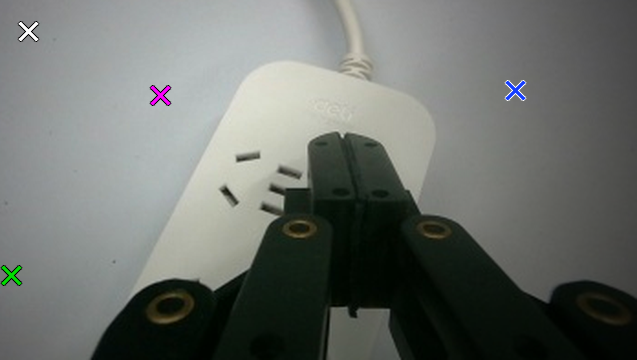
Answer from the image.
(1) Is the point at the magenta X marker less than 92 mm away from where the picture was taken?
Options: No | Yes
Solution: No
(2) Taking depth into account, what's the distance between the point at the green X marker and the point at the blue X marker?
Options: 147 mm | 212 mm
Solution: 212 mm
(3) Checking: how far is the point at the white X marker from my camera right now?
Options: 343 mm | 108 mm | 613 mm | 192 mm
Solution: 192 mm
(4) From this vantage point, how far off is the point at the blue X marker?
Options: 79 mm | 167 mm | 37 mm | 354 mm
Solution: 167 mm
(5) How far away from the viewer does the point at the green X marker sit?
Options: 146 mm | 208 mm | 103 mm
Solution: 146 mm
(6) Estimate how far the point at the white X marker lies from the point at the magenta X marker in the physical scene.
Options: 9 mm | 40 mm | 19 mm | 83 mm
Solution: 83 mm
